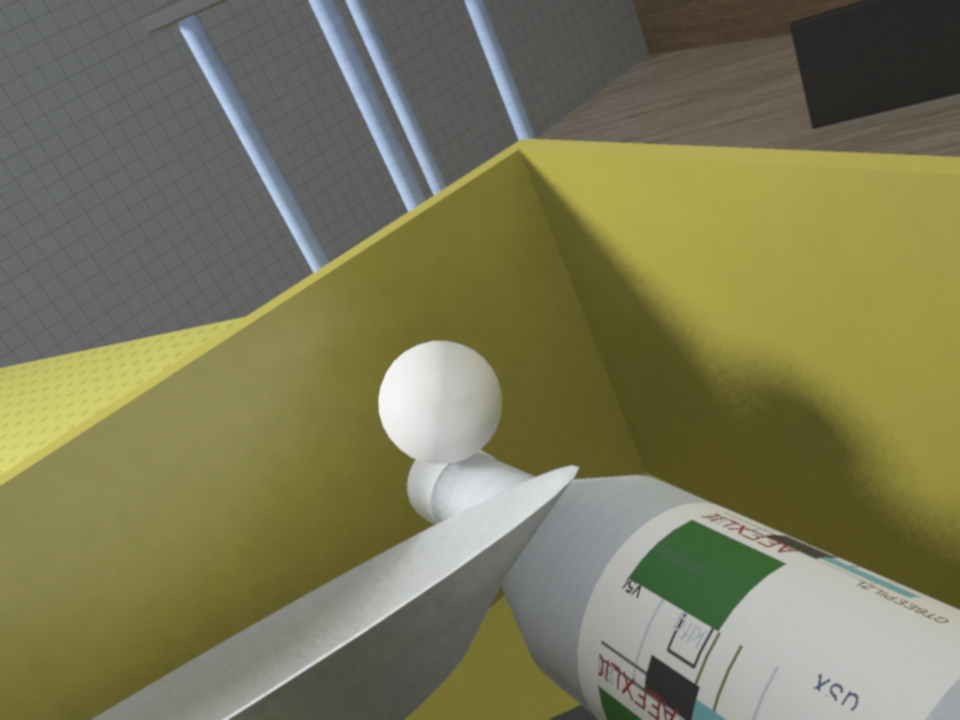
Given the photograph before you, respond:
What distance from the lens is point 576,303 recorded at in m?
0.38

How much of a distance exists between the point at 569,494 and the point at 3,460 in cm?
68.2

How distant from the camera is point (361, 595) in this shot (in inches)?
10.92

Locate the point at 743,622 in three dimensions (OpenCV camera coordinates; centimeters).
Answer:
(5.1, 5.1, 17.3)

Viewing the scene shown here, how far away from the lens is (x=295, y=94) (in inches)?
113.42

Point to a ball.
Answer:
(440, 402)

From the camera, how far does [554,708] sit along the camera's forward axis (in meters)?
0.33

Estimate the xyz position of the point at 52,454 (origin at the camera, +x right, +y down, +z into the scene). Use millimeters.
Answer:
(-131, 29, 276)

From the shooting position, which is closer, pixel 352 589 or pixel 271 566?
pixel 352 589

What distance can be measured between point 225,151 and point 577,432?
8.518 ft

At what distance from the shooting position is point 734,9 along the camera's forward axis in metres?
3.50

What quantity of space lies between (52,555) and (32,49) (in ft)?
8.24

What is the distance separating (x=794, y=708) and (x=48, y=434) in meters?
0.75

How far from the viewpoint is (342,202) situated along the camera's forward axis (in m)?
3.05

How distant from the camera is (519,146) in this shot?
0.34 meters

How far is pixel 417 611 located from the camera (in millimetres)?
134

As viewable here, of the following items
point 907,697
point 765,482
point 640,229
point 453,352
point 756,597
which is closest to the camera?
point 907,697
